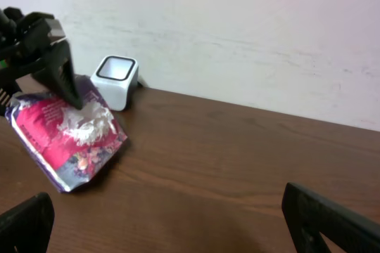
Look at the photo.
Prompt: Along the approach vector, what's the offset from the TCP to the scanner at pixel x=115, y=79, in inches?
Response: 15.8 inches

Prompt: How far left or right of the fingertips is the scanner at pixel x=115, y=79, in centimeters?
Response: left 9.9 centimeters

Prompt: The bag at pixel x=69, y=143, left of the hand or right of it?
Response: left

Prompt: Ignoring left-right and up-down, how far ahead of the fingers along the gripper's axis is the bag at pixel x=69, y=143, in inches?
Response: 6.6 inches

